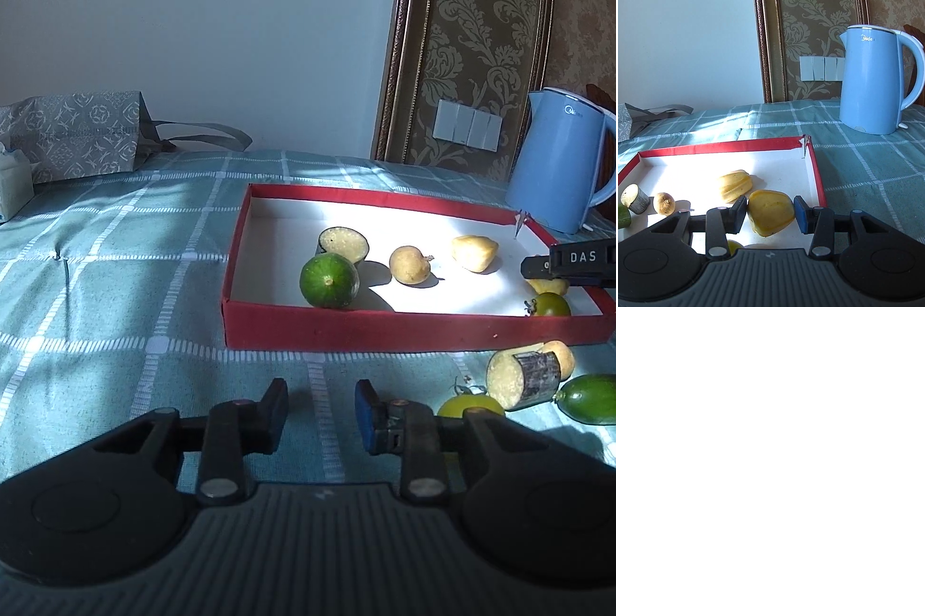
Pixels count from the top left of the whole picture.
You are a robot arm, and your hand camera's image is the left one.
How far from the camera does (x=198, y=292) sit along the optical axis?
23.2 cm

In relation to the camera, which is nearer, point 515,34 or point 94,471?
point 94,471

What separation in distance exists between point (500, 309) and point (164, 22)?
781mm

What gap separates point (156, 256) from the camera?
265 mm

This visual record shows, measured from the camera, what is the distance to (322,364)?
0.195 m

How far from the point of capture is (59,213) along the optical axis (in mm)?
324

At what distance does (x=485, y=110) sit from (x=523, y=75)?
0.499 feet

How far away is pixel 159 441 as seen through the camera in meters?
0.075

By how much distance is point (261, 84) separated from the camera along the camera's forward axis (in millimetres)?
608

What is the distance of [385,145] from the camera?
25.85 inches

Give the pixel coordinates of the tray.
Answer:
[382,339]

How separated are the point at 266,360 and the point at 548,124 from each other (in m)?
0.560

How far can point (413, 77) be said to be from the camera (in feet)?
1.891

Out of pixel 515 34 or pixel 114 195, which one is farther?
pixel 515 34

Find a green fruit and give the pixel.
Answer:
(605, 399)

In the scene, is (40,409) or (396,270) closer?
(40,409)

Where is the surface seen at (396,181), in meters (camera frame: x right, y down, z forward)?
(0.132, -0.192, 0.500)

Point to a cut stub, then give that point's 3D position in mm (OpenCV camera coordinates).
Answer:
[522,381], at (112, 40, 157)

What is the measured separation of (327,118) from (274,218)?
1.496ft

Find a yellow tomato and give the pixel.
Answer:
[467,402]

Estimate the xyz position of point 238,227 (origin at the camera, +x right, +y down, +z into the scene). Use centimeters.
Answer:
(-5.2, -5.9, 25.4)

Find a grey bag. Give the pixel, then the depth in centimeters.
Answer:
(74, 133), 37.6 centimeters
